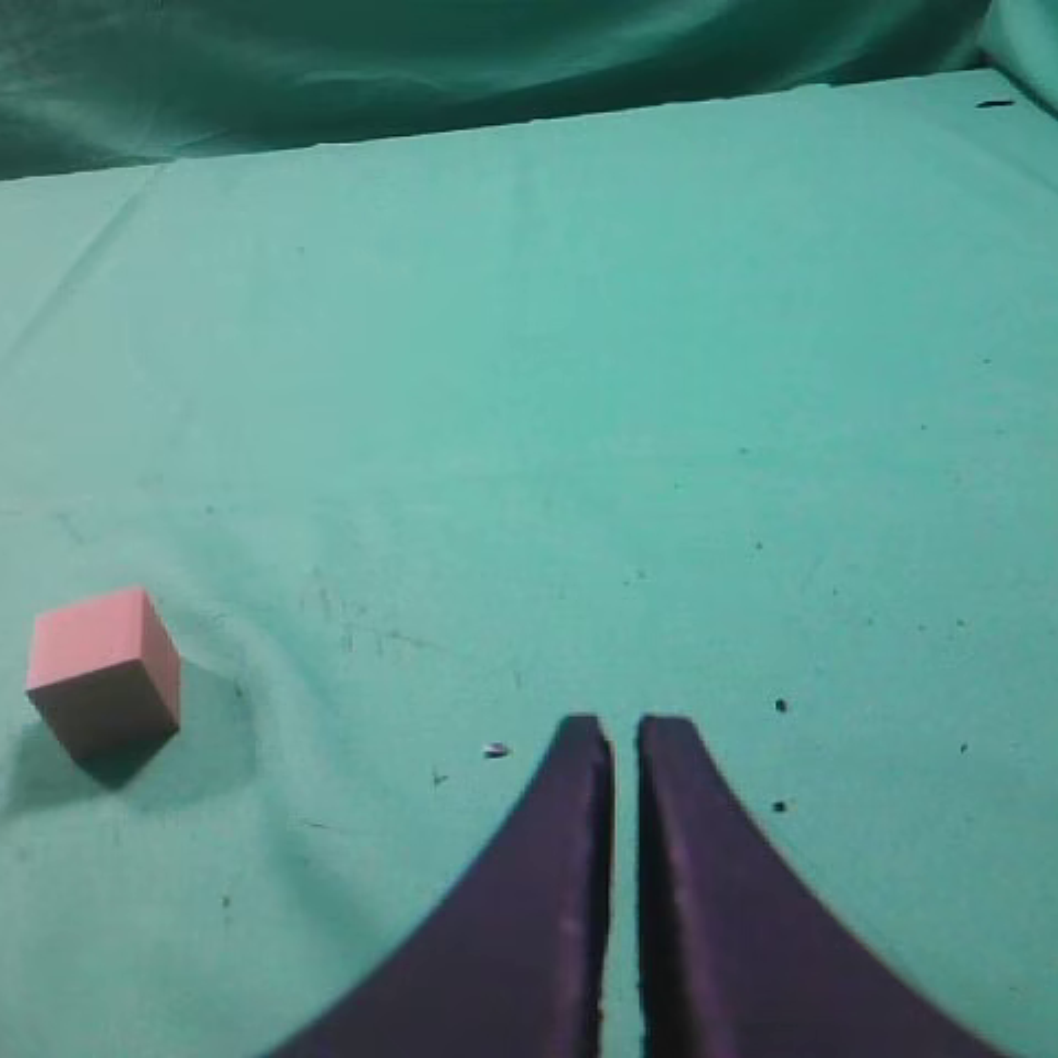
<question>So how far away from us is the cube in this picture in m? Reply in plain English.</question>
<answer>The depth is 0.287 m.</answer>
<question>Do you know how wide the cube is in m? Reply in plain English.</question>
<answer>About 0.042 m across.</answer>
